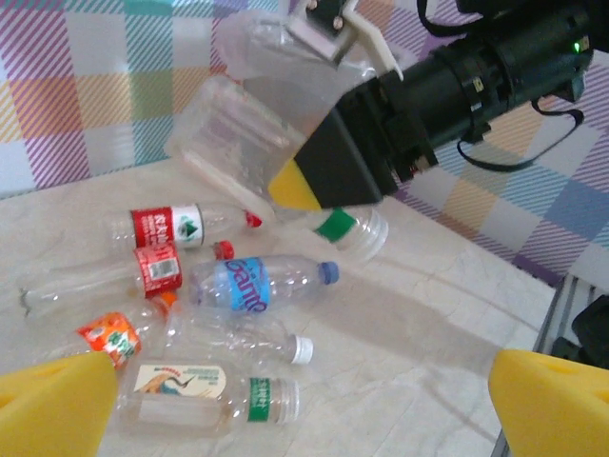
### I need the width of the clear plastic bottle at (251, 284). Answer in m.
0.062 m

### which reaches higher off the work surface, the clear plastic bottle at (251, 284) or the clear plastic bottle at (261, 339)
The clear plastic bottle at (251, 284)

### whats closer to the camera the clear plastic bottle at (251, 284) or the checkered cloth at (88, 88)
The clear plastic bottle

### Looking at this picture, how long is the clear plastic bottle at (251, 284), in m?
0.199 m

